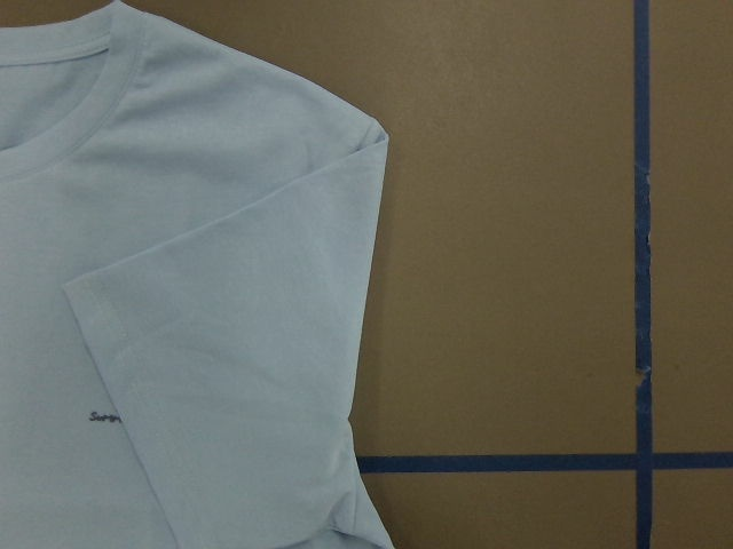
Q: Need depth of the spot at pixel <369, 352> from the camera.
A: 0.310 meters
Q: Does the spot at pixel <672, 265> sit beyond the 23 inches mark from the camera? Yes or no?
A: no
